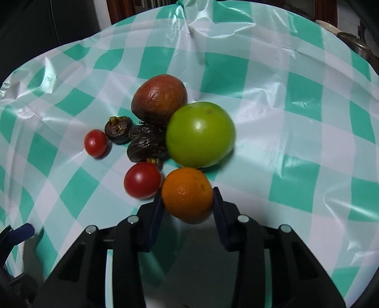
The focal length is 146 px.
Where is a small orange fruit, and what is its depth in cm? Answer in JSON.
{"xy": [187, 194], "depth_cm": 9.7}
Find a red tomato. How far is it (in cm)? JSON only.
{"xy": [142, 180], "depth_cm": 11.5}
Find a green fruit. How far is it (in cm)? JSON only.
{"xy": [201, 134], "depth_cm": 11.0}
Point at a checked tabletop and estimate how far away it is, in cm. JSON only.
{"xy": [307, 99], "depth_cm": 12.8}
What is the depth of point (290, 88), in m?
0.135
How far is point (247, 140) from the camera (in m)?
0.155
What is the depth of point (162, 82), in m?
0.137
